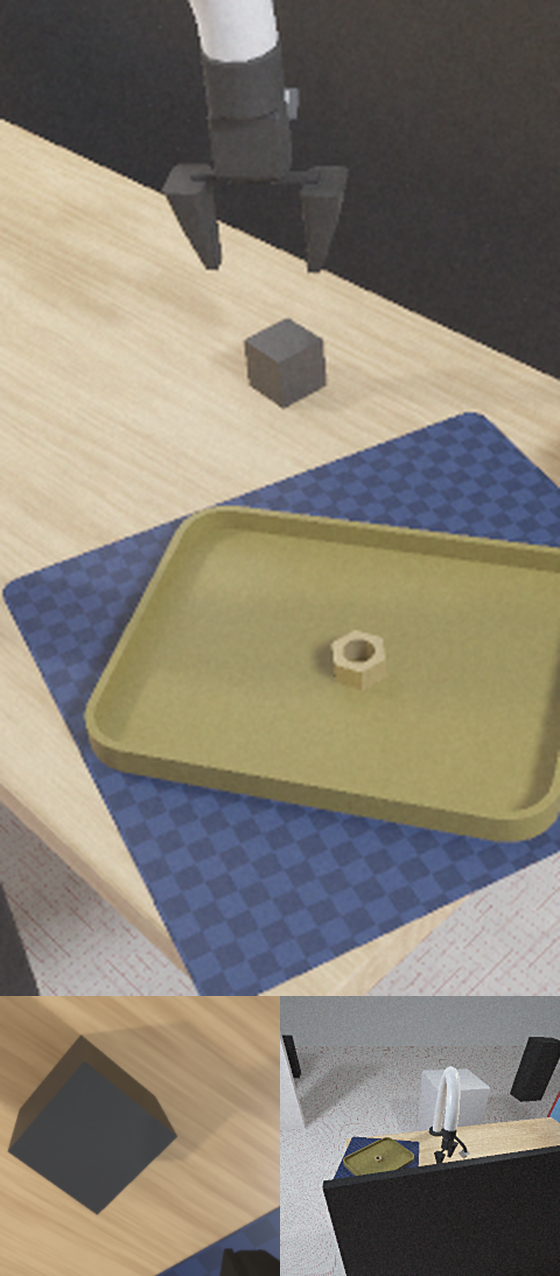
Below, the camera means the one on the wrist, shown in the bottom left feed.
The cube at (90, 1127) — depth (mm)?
Around 162mm
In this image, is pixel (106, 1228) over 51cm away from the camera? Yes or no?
No
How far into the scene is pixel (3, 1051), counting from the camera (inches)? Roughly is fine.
Around 7in
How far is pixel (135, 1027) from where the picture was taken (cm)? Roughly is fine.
Around 19cm
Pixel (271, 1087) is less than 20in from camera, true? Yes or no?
Yes
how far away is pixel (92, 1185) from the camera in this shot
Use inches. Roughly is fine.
Around 7in
